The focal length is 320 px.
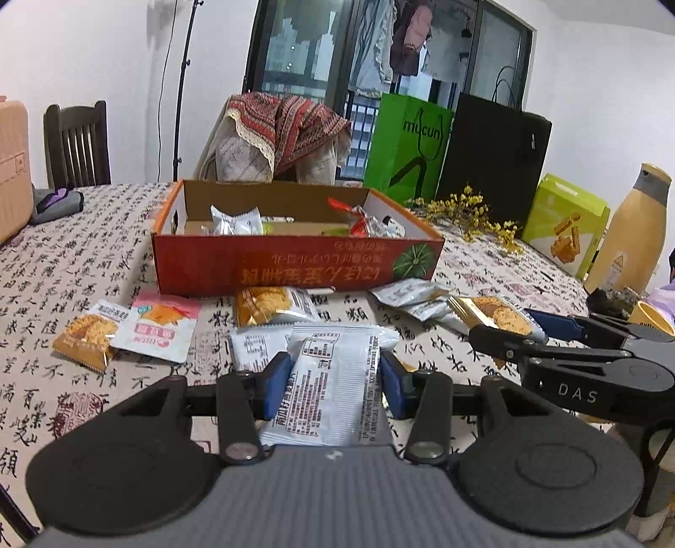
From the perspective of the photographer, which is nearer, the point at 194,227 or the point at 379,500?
the point at 379,500

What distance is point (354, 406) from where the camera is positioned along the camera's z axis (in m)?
0.125

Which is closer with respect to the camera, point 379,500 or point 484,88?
point 379,500

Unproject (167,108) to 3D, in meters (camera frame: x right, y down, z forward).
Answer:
(-0.950, -0.938, 1.417)

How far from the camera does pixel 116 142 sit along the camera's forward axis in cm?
110.7

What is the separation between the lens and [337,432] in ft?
0.385

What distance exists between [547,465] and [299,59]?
234.2 cm

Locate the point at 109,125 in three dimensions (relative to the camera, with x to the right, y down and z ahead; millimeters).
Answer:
(-981, -647, 994)

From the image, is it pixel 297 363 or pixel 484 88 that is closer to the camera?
pixel 297 363

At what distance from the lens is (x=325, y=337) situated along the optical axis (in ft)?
0.494

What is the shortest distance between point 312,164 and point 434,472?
136.0 centimetres

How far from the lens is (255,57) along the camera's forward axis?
161.6 centimetres

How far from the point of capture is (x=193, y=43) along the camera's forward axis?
128.4 cm

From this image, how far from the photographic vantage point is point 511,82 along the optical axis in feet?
7.207

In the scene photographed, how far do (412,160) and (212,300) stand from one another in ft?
1.891

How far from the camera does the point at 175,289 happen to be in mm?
292

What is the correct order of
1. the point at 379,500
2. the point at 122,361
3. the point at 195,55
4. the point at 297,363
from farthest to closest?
the point at 195,55 → the point at 122,361 → the point at 297,363 → the point at 379,500

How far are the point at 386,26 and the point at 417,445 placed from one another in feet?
9.874

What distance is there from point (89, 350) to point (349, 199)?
46.3cm

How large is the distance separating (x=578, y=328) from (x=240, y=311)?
29.0 centimetres

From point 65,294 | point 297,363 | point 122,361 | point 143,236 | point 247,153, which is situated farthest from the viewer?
point 247,153

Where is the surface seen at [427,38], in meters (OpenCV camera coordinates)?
(0.844, -2.220, 2.283)

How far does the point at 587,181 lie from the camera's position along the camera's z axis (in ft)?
6.032
